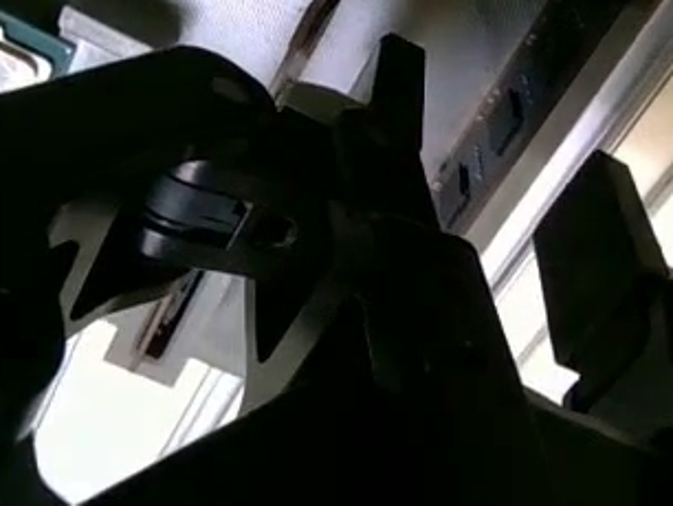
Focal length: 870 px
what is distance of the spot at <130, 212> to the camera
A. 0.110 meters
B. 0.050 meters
A.

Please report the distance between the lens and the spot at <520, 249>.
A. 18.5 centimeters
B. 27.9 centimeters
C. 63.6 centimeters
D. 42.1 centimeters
A.

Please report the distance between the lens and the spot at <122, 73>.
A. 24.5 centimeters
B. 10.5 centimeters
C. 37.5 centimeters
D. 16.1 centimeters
B.

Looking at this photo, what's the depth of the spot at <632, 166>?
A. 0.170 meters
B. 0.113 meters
A.

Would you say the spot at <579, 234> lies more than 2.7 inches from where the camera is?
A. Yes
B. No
A.

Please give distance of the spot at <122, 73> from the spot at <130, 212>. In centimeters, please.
1.7 centimeters

